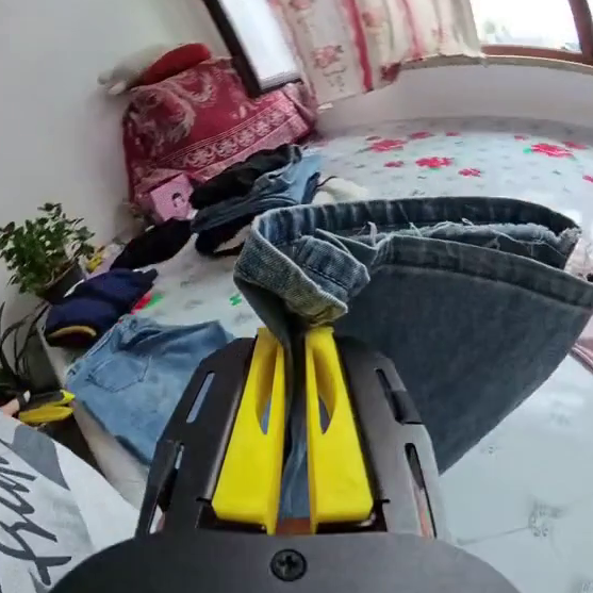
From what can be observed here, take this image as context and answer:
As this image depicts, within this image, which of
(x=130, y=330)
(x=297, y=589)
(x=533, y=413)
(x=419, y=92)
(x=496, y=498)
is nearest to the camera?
(x=297, y=589)

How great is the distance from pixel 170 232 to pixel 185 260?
22.5 cm

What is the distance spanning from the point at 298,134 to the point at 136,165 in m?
0.99

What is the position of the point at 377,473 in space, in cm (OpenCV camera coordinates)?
(2.0, 4.0, 6.1)

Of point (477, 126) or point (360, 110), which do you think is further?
point (360, 110)

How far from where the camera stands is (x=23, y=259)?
842mm

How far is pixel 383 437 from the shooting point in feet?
0.23

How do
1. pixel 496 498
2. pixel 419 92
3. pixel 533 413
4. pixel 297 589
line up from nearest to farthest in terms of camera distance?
1. pixel 297 589
2. pixel 496 498
3. pixel 533 413
4. pixel 419 92

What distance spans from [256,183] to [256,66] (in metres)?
1.33

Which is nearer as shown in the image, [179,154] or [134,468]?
[134,468]

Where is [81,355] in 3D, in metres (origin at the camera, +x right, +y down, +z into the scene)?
(-0.639, 0.160, 0.734)

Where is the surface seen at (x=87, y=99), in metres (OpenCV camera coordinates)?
(-1.132, -1.157, 1.236)

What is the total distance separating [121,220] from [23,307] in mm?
723

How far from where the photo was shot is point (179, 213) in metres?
1.33

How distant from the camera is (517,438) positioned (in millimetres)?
288

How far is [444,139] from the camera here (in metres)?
1.26

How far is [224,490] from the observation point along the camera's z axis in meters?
0.06

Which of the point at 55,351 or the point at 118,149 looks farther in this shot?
the point at 118,149

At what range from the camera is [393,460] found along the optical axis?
63 millimetres

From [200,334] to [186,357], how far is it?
0.175 feet

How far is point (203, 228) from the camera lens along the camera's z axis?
855 mm

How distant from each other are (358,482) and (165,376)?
564 millimetres

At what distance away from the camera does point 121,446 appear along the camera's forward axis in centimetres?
44.3
